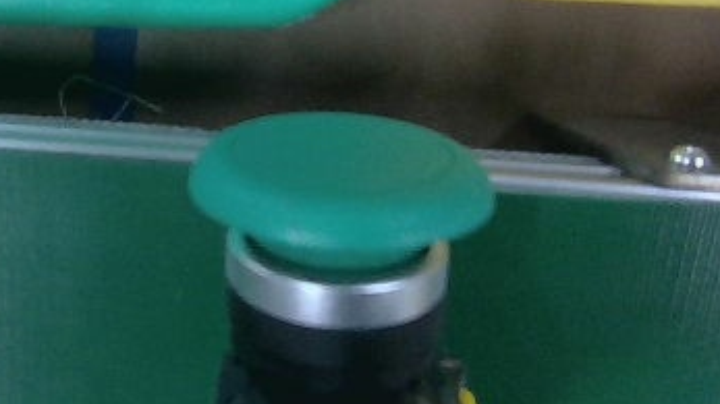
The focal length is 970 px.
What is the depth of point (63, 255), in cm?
16.3
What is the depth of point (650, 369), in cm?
16.7
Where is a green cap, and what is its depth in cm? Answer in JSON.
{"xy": [337, 191], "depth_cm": 12.2}
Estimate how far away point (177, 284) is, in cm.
16.4
